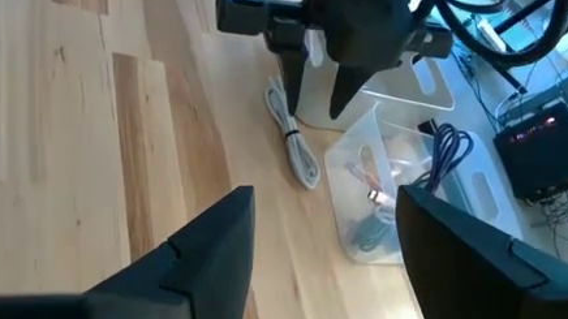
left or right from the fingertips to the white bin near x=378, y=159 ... Right
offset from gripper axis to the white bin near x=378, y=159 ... 6.5 cm right and 10.0 cm down
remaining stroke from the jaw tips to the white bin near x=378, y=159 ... 24.3 cm
